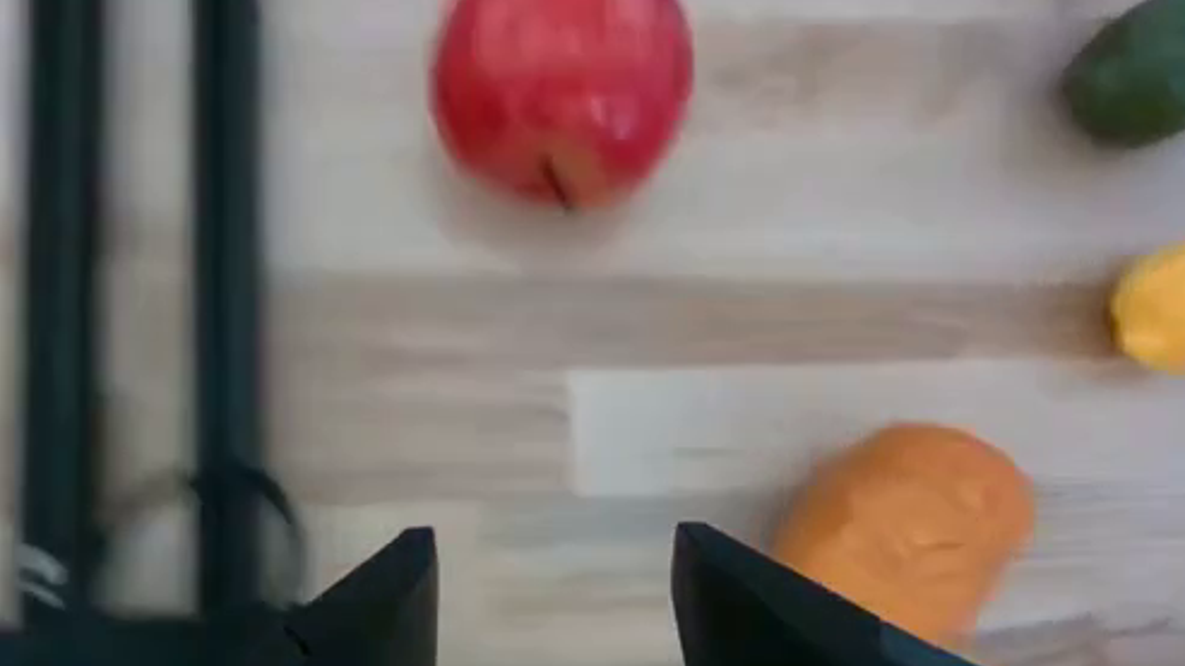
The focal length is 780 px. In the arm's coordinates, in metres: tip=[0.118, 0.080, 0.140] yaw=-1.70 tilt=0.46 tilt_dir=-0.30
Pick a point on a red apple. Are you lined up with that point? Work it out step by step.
Red apple: pixel (563, 66)
Going straight down, the gripper lands at: (476, 532)
Error right in the image ≈ 0.020 m
Error up in the image ≈ 0.130 m
Image right, in the arm's axes = (cos(yaw), sin(yaw)) = (cos(-1.70), sin(-1.70)) = (-0.129, -0.992)
Image up, in the arm's axes = (-sin(yaw), cos(yaw)) = (0.992, -0.129)
Move = error right × image right + error up × image up = 0.020 × (-0.129, -0.992) + 0.130 × (0.992, -0.129) = (0.126, -0.037) m
New position = tip + move = (0.118, 0.080) + (0.126, -0.037) = (0.244, 0.043) m
Length of the move = √(0.126² + (-0.037)²) = 0.131 m
Lined up (within 0.02 m)? 0.131 ≥ 0.02, so no
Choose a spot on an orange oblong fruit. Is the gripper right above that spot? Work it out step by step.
Orange oblong fruit: pixel (904, 530)
Going straight down, the gripper lands at: (476, 532)
Error right in the image ≈ 0.120 m
Error up in the image ≈ 0.000 m
Image right, in the arm's axes = (cos(yaw), sin(yaw)) = (cos(-1.70), sin(-1.70)) = (-0.129, -0.992)
Image up, in the arm's axes = (-sin(yaw), cos(yaw)) = (0.992, -0.129)
Move = error right × image right + error up × image up = 0.120 × (-0.129, -0.992) + 0.000 × (0.992, -0.129) = (-0.015, -0.119) m
New position = tip + move = (0.118, 0.080) + (-0.015, -0.119) = (0.103, -0.039) m
Length of the move = √((-0.015)² + (-0.119)²) = 0.120 m
Lined up (within 0.02 m)? 0.120 ≥ 0.02, so no
